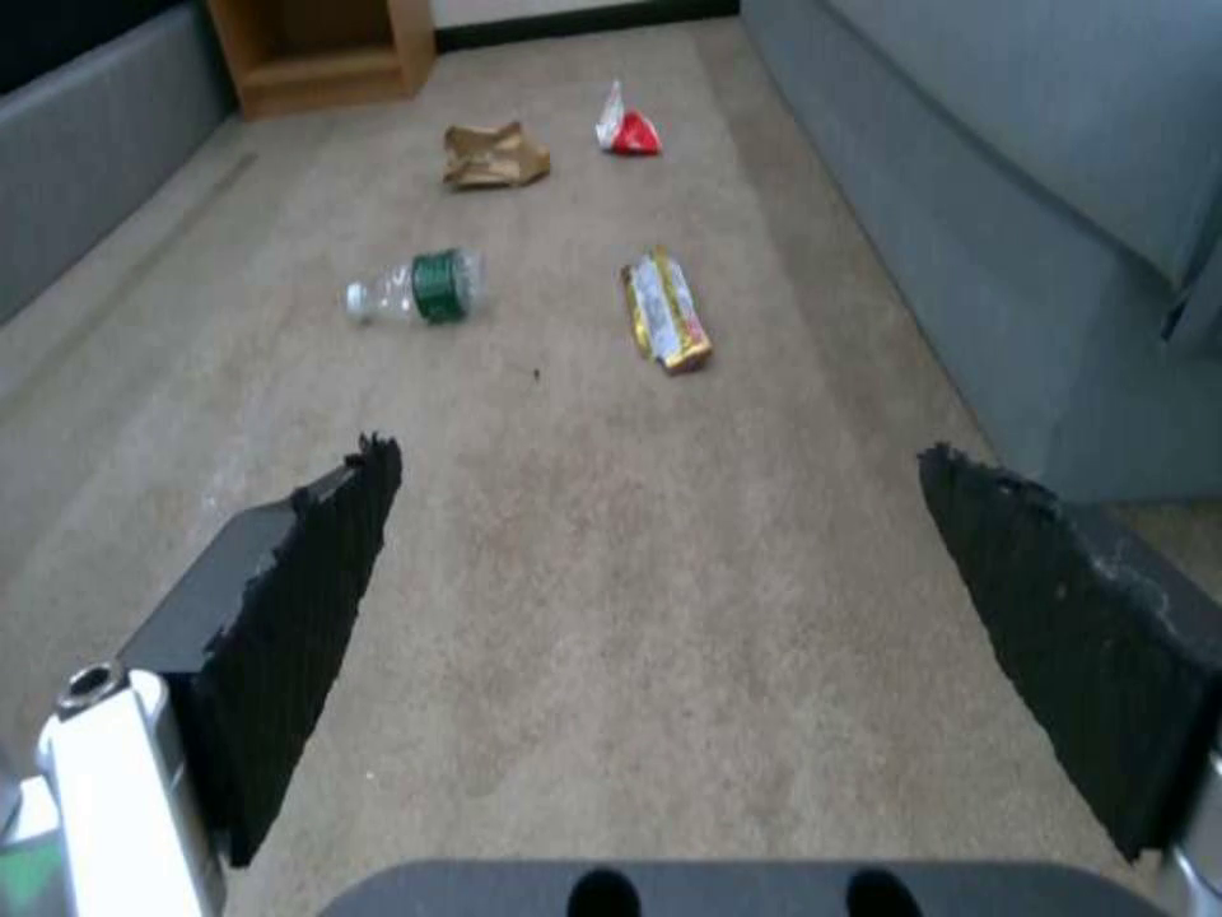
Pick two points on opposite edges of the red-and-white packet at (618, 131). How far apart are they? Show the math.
Physical size ≈ 9.3 cm
Edge pixels: (600, 147), (640, 114)
Apparent size = √((640 - 600)² + (147 - 114)²) = 52 px
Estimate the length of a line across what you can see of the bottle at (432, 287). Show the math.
Physical size ≈ 17.8 cm
Edge pixels: (342, 300), (482, 280)
Apparent size = √((482 - 342)² + (300 - 280)²) = 141 px
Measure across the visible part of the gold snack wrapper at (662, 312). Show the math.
Physical size ≈ 7.1 cm
Edge pixels: (633, 324), (692, 301)
Apparent size = √((692 - 633)² + (324 - 301)²) = 63 px
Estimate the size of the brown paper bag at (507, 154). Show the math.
Physical size ≈ 16.8 cm
Edge pixels: (447, 157), (548, 152)
Apparent size = √((548 - 447)² + (157 - 152)²) = 101 px
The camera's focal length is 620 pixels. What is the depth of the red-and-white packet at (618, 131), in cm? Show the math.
Distance from the camera = focal length · physical size / apparent size = 620 · 9.3 / 52 = 110.9 cm
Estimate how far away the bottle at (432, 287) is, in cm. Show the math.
Distance from the camera = focal length · physical size / apparent size = 620 · 17.8 / 141 = 78.3 cm
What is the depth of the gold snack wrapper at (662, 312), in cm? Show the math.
Distance from the camera = focal length · physical size / apparent size = 620 · 7.1 / 63 = 69.9 cm
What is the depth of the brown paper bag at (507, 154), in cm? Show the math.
Distance from the camera = focal length · physical size / apparent size = 620 · 16.8 / 101 = 103.1 cm
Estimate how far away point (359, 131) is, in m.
1.32
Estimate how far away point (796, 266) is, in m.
0.80
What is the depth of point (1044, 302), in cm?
47.2
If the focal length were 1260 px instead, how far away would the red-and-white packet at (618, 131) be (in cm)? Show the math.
Distance from the camera = focal length · physical size / apparent size = 1260 · 9.3 / 52 = 225.3 cm
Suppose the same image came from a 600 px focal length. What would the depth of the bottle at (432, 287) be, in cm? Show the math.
Distance from the camera = focal length · physical size / apparent size = 600 · 17.8 / 141 = 75.7 cm
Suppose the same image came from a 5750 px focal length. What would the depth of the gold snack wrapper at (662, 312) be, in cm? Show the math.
Distance from the camera = focal length · physical size / apparent size = 5750 · 7.1 / 63 = 648.0 cm
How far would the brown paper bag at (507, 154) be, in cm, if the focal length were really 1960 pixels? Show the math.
Distance from the camera = focal length · physical size / apparent size = 1960 · 16.8 / 101 = 326.0 cm
